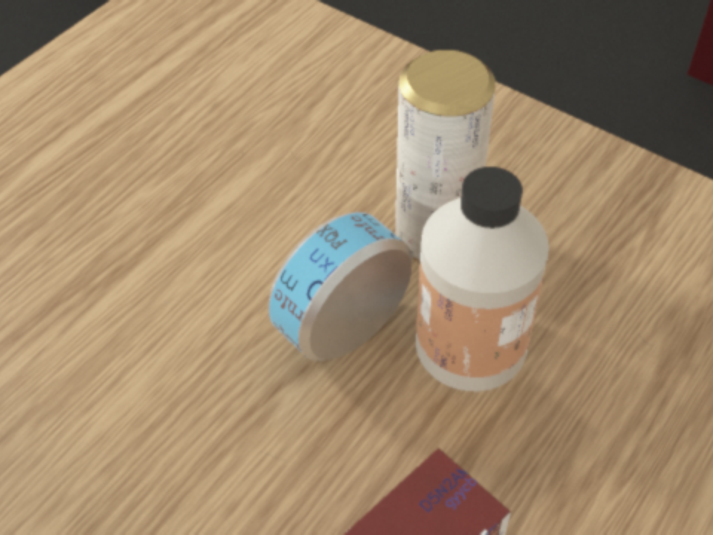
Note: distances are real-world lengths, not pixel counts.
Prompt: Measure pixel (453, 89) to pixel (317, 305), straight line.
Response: 13.7 cm

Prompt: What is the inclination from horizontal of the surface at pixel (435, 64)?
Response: 0 deg

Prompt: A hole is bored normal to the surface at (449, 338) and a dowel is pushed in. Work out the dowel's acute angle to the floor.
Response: 0 deg

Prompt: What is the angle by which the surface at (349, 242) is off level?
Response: 3 deg

